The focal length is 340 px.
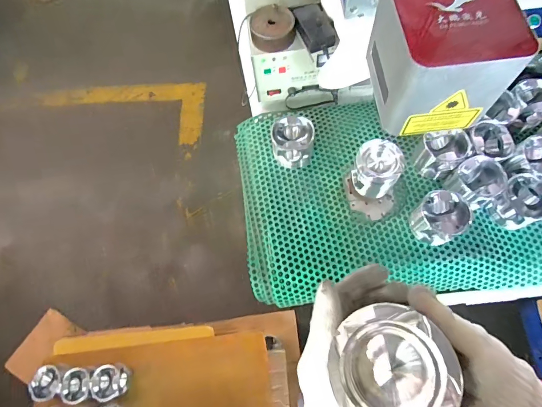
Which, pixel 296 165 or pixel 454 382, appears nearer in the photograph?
pixel 454 382

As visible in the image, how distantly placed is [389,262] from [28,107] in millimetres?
1704

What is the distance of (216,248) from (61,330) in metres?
0.64

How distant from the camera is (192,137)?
1578mm

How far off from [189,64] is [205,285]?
4.924ft

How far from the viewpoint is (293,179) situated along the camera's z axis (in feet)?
2.13

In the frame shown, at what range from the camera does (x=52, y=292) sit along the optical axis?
1.37 meters

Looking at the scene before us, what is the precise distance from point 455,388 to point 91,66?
96.60 inches

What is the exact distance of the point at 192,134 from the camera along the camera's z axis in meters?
1.58

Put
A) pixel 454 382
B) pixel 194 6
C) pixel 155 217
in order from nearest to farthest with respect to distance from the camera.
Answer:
pixel 454 382 → pixel 155 217 → pixel 194 6

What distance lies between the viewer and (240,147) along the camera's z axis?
0.71 metres

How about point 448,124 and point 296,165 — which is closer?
point 448,124

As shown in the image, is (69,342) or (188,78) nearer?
(69,342)

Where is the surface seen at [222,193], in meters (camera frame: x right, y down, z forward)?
(-0.205, -0.045, 1.450)

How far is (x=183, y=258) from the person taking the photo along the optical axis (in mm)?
1348

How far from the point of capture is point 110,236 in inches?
56.94

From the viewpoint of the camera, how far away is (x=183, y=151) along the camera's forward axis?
5.093 feet

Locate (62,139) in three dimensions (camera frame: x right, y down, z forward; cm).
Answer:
(-95.3, -29.5, 157.2)

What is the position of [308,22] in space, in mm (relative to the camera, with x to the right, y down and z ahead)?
(67, -322, 586)

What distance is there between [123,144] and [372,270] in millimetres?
1540

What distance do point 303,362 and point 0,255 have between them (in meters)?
1.61

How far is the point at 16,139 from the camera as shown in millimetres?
1503

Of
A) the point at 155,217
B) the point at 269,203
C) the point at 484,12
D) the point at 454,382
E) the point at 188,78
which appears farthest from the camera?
the point at 188,78
